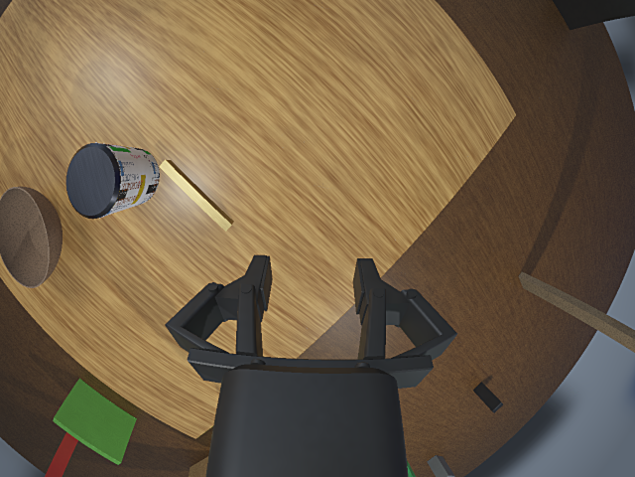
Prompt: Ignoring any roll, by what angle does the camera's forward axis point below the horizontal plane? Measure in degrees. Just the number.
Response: 72

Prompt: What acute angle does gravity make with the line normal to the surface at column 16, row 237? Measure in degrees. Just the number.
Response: 61

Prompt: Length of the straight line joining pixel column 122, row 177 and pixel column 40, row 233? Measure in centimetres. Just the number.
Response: 27

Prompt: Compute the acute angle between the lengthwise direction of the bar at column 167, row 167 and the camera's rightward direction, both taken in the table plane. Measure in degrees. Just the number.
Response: 46

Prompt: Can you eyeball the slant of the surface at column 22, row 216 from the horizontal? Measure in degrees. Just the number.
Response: 52

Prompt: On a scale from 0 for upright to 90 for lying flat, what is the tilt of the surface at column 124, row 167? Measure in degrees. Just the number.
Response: 0

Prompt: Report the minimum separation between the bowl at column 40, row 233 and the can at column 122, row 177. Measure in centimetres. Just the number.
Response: 10

